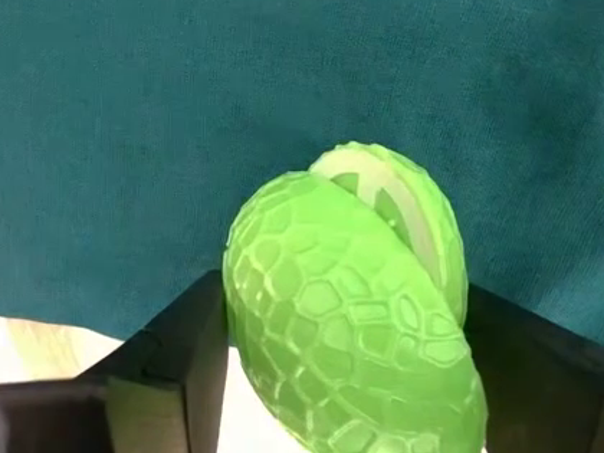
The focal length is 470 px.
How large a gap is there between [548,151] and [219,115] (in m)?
0.075

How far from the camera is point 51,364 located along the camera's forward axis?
0.480 feet

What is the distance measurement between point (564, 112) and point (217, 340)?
86 millimetres

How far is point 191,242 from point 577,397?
0.091 metres

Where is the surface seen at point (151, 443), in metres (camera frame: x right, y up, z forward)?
(-0.013, -0.019, 0.041)

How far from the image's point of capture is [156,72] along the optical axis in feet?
0.355

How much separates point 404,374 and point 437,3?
74 mm

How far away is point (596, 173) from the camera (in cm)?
10.4

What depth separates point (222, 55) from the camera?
0.105 metres

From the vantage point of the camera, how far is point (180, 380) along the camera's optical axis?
0.202ft

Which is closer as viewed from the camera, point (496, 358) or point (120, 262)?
point (496, 358)

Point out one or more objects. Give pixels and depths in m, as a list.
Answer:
- light green toy fruit (358,331): 0.079 m

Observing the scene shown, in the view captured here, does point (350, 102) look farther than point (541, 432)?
Yes

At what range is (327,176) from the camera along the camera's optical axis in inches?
3.84

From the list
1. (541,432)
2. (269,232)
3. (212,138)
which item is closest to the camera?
(541,432)

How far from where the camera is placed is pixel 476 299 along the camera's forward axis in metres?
0.093

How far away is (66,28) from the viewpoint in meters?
0.106

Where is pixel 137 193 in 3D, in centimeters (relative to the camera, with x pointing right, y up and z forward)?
(-4.2, 0.9, 12.0)
